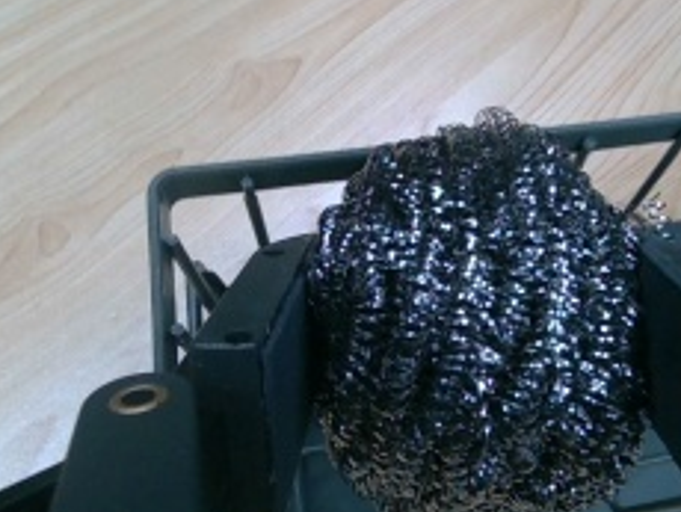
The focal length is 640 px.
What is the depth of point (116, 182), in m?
0.251
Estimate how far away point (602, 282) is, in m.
0.088
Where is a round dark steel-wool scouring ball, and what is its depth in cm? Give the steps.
Location: (475, 261)
Opposite edges: (327, 330), (637, 307)
Apparent size = sqrt((637 - 327)^2 + (330 - 307)^2) = 311 px
Actual size ≈ 4.3 cm
Distance = focal length * actual size / apparent size = 640 * 4.3 / 311 = 8.8 cm
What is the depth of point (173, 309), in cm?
11.4
